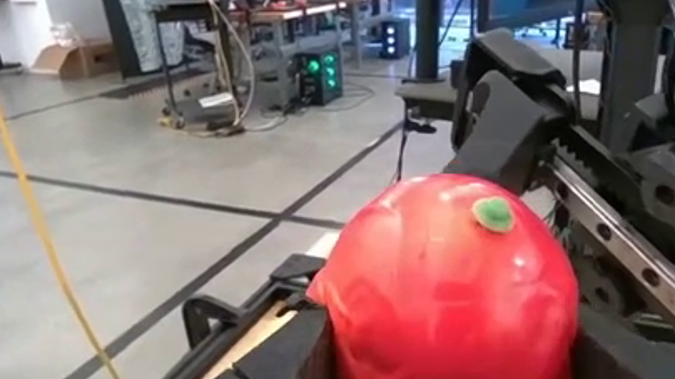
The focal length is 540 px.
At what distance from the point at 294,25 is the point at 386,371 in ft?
17.881

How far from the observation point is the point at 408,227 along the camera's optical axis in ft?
0.267

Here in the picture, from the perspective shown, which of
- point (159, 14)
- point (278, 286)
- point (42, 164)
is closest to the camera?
point (278, 286)

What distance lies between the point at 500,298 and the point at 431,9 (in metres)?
1.071

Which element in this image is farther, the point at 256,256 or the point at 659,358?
the point at 256,256

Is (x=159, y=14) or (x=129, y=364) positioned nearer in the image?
(x=129, y=364)

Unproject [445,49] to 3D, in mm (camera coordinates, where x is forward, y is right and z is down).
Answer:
(1121, 225, -289)

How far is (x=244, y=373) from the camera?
0.246 ft

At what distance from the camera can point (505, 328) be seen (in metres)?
0.078

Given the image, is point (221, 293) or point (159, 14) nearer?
point (221, 293)

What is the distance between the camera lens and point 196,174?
3606 millimetres

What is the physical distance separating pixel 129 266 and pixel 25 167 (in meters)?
1.865

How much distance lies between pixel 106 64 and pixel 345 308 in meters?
6.707

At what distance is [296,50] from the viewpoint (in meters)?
4.996

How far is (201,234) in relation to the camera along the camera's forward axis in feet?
9.234

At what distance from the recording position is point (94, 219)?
308.7 centimetres

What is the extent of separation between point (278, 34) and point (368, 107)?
0.982m

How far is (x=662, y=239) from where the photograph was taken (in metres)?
0.150

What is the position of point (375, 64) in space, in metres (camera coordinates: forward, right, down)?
(6.236, 0.441, -1.414)

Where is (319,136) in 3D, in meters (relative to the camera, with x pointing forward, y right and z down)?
(4.193, -0.122, -0.400)

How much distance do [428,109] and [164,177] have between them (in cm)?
281.0

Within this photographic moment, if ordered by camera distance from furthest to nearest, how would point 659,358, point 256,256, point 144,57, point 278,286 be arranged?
point 144,57 → point 256,256 → point 278,286 → point 659,358

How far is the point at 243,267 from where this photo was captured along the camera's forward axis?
2470 mm
